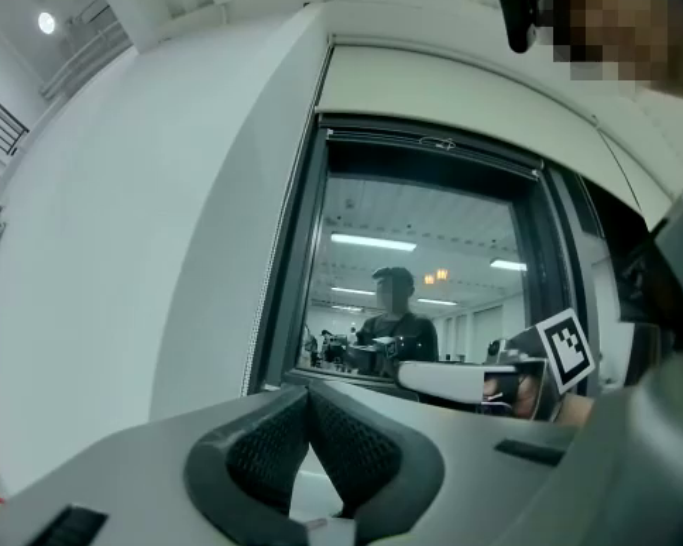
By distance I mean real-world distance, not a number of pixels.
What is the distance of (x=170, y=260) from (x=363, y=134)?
663 millimetres

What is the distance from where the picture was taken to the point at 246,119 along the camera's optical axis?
27.0 cm

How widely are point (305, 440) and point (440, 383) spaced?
0.14 meters

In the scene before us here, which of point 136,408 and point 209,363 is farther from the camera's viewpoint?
point 209,363

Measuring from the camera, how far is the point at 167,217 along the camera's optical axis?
205 mm

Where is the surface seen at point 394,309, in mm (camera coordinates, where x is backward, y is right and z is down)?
(-1198, 301, 205)

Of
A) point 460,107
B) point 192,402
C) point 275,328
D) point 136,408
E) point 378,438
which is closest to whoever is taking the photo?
point 378,438

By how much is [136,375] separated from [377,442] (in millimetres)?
251

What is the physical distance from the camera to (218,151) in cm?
24.1

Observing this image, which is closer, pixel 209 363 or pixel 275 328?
pixel 209 363

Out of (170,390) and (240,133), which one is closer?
(170,390)

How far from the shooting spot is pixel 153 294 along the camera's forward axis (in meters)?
0.18

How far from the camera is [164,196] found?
0.21 meters

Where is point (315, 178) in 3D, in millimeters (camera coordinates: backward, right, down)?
(-555, -66, -260)

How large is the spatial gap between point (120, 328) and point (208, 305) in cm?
11.5

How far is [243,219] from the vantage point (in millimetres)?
323

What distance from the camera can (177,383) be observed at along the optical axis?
0.627ft

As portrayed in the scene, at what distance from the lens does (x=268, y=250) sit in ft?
1.51

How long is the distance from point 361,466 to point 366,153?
0.77 m

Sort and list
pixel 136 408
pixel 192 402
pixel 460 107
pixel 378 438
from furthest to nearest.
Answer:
1. pixel 460 107
2. pixel 192 402
3. pixel 136 408
4. pixel 378 438

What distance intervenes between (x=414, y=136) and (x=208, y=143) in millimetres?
621

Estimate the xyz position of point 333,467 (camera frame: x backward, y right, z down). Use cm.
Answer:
(-7.8, 0.0, 9.0)

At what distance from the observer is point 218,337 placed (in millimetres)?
276
